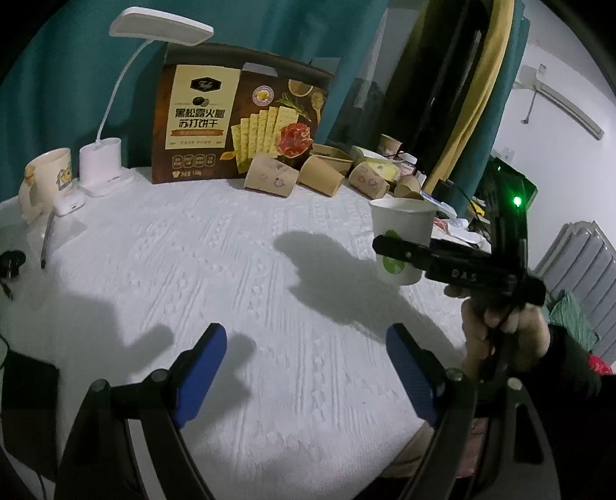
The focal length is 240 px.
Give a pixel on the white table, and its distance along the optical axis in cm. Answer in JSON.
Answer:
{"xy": [239, 277], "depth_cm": 25.0}

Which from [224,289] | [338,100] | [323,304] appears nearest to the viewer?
[224,289]

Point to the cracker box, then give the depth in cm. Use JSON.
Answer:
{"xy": [239, 119], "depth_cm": 35.2}

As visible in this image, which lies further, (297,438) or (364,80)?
(364,80)

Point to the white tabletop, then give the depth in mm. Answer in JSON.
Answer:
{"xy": [231, 250], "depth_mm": 279}

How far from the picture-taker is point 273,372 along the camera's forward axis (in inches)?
7.16

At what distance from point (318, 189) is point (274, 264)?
0.850 feet

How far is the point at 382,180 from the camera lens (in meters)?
0.520

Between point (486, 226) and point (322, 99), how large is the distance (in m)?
1.423

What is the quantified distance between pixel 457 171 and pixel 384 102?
1.876 feet

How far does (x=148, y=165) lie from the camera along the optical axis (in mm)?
413

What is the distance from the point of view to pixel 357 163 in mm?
576

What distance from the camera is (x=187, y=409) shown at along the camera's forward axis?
0.065 meters

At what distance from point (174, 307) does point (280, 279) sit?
0.121 metres

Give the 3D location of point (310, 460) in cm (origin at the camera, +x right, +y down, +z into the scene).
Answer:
(0.3, 14.7, 13.1)

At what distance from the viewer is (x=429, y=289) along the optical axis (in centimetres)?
34.0

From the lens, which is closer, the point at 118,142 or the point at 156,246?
the point at 156,246

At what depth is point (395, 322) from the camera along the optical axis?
268 millimetres

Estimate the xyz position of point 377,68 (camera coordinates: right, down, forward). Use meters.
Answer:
(0.433, -1.176, 1.026)

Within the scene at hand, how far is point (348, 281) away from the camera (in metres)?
0.299
